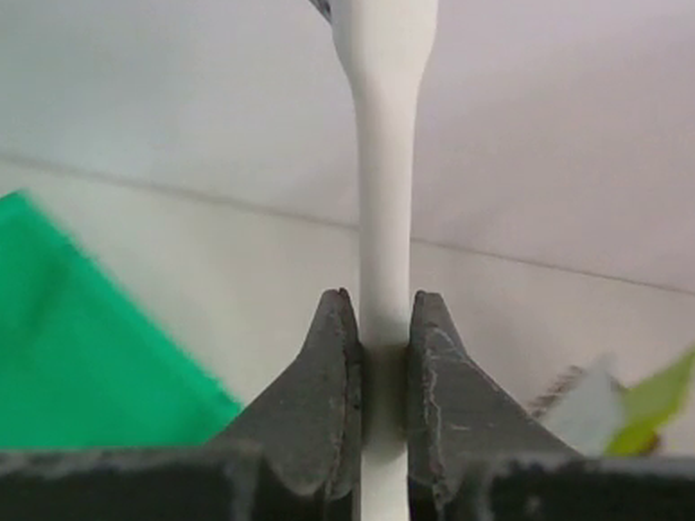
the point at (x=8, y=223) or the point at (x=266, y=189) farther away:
point at (x=266, y=189)
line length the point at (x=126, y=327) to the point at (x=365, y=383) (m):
0.241
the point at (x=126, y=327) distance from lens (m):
0.321
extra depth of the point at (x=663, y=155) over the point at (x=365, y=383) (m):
0.379
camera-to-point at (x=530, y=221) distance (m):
0.530
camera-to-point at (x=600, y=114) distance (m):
0.437
